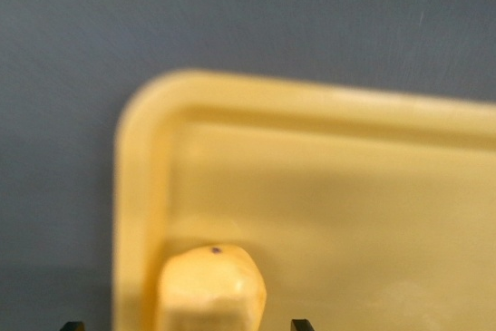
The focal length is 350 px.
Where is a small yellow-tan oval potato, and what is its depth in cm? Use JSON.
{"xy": [211, 315], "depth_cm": 17.7}
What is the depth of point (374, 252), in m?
0.22
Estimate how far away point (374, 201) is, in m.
0.21
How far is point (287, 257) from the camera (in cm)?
22.0
